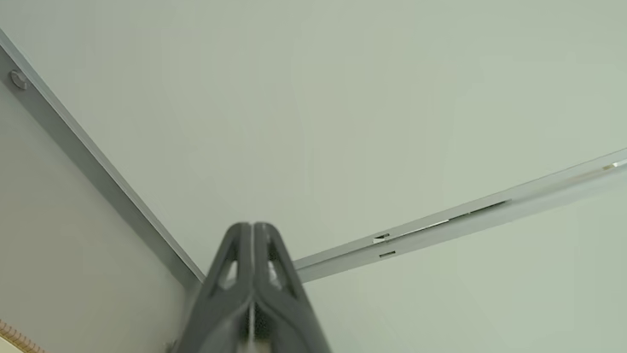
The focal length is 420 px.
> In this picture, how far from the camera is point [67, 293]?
Its depth is about 599 mm.
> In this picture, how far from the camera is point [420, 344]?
Its depth is about 1085 mm.
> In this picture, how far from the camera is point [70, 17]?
Its depth is about 582 mm.
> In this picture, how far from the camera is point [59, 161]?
Its depth is about 700 mm.
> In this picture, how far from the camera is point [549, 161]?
Its depth is about 820 mm.
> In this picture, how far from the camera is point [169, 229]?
Its depth is about 826 mm.
